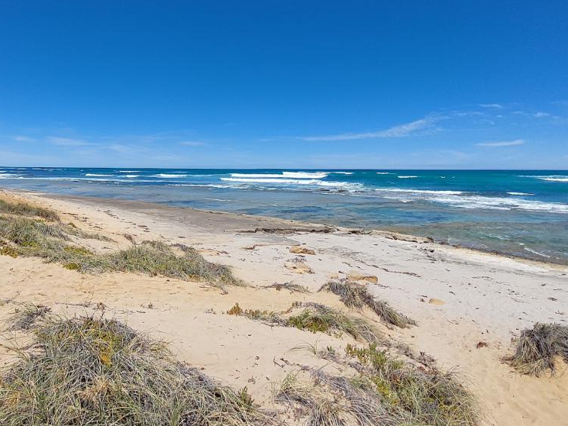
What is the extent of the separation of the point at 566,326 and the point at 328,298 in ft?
14.7

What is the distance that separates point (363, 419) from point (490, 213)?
2811 cm

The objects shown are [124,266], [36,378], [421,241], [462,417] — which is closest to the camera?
[36,378]

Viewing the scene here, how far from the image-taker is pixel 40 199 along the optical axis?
84.5ft

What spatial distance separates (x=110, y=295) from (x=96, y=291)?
0.43 m

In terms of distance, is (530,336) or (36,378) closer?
(36,378)

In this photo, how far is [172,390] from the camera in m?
3.60

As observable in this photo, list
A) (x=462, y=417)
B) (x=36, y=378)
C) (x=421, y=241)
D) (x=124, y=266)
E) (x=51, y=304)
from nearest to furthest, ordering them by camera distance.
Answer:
(x=36, y=378) < (x=462, y=417) < (x=51, y=304) < (x=124, y=266) < (x=421, y=241)

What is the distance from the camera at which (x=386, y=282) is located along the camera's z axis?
1128 centimetres

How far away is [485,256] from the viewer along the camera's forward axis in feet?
51.2

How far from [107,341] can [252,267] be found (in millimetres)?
7656

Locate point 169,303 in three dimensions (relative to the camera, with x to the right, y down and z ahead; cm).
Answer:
(-222, 168, 675)

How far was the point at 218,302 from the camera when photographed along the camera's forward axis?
24.3 ft

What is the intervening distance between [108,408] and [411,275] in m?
10.7

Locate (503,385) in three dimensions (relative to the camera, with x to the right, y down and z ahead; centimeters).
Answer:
(328, 261, 640)

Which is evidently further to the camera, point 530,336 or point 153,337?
point 530,336

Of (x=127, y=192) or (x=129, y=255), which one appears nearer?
(x=129, y=255)

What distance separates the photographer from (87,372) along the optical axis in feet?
11.7

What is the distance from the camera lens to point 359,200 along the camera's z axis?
119 ft

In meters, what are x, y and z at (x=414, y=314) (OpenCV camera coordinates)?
(2.88, 2.26, 9.07)

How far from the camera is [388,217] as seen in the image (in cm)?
2574

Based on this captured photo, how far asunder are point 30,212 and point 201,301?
479 inches

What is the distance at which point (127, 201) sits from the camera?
31950 mm
